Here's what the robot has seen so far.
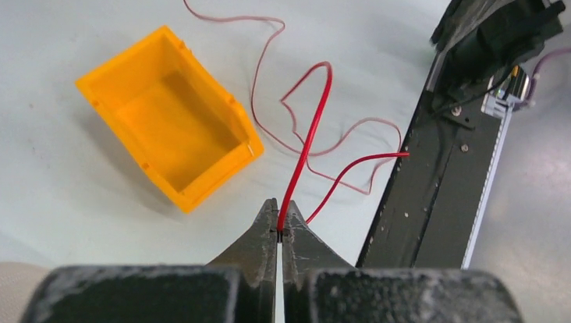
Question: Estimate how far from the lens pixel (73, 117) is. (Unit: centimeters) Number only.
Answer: 42.1

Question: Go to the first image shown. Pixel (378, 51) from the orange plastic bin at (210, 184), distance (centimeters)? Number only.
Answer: 31.3

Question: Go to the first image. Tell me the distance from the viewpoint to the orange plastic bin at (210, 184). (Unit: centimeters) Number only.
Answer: 38.2

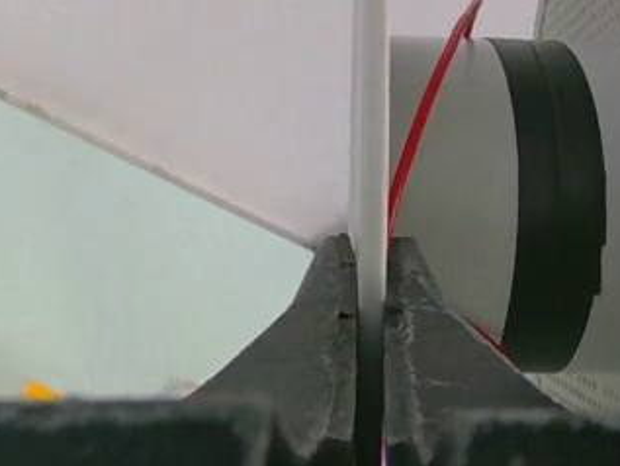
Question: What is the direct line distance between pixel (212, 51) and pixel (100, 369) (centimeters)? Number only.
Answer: 31.7

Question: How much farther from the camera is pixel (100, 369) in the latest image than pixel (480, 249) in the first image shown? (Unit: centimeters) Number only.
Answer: 24.7

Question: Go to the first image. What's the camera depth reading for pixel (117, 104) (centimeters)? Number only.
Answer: 41.6

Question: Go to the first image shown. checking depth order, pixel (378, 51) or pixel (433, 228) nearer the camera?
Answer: pixel (433, 228)

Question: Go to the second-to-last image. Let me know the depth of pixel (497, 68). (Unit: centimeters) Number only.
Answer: 44.4

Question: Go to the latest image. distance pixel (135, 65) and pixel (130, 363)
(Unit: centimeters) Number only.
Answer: 27.9

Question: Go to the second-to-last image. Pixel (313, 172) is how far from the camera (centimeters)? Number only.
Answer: 43.5

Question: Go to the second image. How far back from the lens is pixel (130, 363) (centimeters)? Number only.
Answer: 70.9

